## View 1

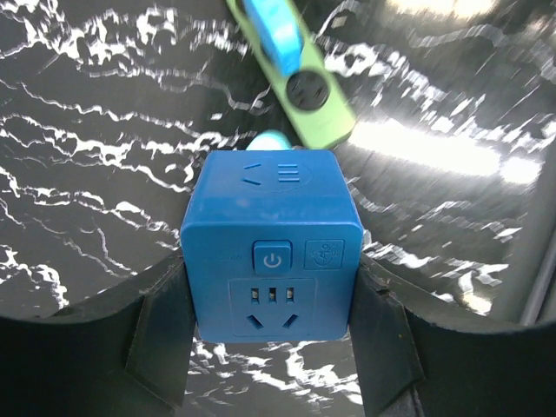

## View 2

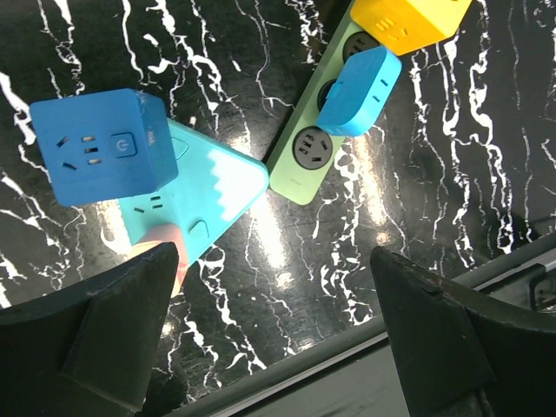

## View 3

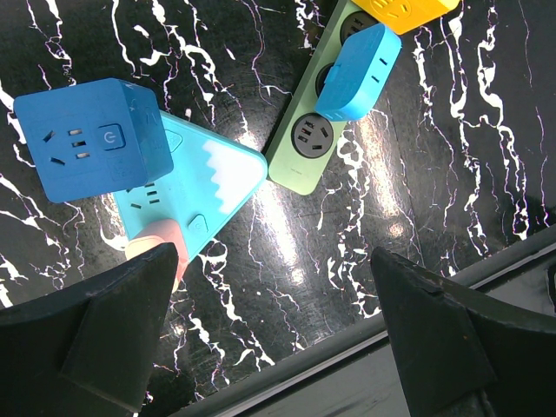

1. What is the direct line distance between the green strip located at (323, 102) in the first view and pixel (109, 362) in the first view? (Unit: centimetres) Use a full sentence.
As the crow flies, the green strip located at (323, 102) in the first view to pixel (109, 362) in the first view is 25.6 cm.
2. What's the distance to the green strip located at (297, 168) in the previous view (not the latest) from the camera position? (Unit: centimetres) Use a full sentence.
From the look of it, the green strip located at (297, 168) in the previous view (not the latest) is 28.9 cm from the camera.
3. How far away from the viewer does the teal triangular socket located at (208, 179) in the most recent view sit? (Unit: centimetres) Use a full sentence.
Along the camera's viewing axis, the teal triangular socket located at (208, 179) in the most recent view is 25.1 cm out.
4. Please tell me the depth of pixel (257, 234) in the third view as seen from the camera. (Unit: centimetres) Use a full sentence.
The depth of pixel (257, 234) in the third view is 31.4 cm.
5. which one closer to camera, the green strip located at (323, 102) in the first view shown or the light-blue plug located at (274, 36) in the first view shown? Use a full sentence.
When the green strip located at (323, 102) in the first view shown and the light-blue plug located at (274, 36) in the first view shown are compared by distance to the camera, the closer is the light-blue plug.
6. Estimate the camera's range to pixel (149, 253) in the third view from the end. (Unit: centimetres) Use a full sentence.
Pixel (149, 253) in the third view from the end is at a depth of 35.1 cm.
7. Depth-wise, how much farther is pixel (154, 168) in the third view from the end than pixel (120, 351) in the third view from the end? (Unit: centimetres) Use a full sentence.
Compared with pixel (120, 351) in the third view from the end, pixel (154, 168) in the third view from the end is farther from the lens by 27.4 cm.
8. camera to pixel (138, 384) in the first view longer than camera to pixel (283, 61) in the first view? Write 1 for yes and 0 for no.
0
